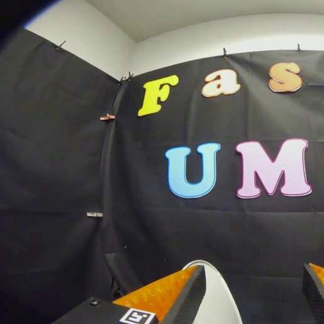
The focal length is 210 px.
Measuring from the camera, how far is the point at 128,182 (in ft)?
4.139

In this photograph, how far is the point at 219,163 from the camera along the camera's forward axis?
0.974 meters

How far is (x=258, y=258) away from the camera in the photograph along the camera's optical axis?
755 millimetres

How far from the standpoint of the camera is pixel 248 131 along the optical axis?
0.958m

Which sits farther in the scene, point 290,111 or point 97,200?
point 97,200

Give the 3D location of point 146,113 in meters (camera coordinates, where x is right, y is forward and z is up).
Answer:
(-0.126, 1.399, 0.372)

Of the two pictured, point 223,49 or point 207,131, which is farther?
point 223,49

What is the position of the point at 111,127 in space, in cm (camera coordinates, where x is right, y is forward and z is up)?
(-41.3, 154.9, 29.8)

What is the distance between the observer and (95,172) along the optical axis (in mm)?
1395

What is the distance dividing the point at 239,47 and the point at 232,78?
0.427 m

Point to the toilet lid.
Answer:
(219,311)

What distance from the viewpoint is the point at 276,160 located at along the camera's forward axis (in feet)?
2.729

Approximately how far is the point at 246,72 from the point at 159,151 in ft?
2.509

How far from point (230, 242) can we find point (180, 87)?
113.5 centimetres

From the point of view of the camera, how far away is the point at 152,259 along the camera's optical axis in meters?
1.053

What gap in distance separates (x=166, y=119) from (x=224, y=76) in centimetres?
47.6

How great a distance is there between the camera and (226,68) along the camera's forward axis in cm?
121.6
